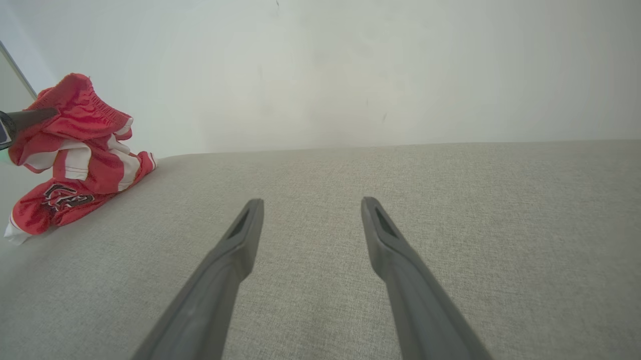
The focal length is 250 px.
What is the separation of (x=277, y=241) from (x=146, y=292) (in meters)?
0.128

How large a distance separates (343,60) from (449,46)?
0.190m

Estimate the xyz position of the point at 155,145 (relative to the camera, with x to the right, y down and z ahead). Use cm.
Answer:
(-58.3, -19.4, 85.5)

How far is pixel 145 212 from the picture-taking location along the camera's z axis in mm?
345

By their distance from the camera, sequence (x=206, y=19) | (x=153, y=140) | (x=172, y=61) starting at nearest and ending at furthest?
(x=206, y=19) < (x=172, y=61) < (x=153, y=140)

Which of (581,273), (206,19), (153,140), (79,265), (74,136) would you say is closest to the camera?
(581,273)

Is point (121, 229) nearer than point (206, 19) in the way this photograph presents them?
Yes

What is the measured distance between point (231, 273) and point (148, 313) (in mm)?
188

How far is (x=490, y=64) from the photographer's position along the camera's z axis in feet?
1.307

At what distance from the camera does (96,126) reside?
35.8cm

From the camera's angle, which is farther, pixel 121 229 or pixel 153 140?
pixel 153 140

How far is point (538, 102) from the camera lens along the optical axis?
402 mm

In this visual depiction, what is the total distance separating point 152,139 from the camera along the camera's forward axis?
33.28 inches

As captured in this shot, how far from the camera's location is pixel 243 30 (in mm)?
519

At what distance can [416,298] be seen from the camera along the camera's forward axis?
0.219 ft

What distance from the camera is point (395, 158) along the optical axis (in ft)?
1.100

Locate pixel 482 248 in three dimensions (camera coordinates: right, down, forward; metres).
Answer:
(0.122, 0.037, 0.182)

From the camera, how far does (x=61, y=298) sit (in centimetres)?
24.5

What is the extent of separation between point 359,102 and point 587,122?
396 millimetres

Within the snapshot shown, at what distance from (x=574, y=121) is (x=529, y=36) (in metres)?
0.165

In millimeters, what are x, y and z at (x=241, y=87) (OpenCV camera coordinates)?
(-196, -277, 600)

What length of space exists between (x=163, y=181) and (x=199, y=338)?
460 millimetres
